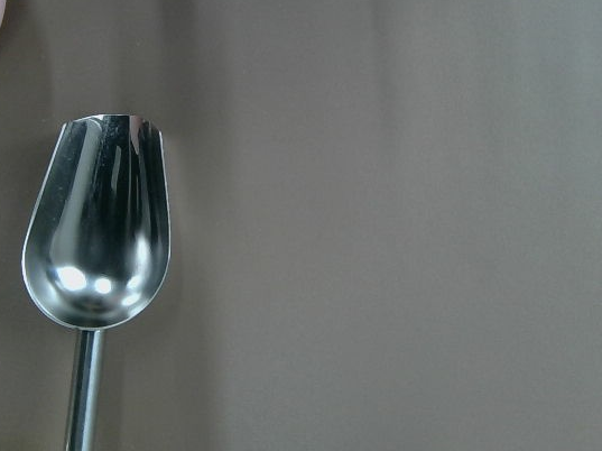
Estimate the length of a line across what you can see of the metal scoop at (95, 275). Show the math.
Actual span ≈ 19.3 cm
Edge pixels: (95, 116), (95, 401)
Span in pixels = 401 − 116 = 285 px
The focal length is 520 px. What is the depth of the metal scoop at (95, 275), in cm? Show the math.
Distance = focal length × actual span ÷ span in pixels = 520 × 19.3 ÷ 285 = 35.2 cm
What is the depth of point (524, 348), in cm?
37.1
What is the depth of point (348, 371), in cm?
37.7
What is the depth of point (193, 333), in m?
0.38
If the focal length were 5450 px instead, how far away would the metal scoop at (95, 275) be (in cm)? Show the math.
Distance = focal length × actual span ÷ span in pixels = 5450 × 19.3 ÷ 285 = 369.1 cm
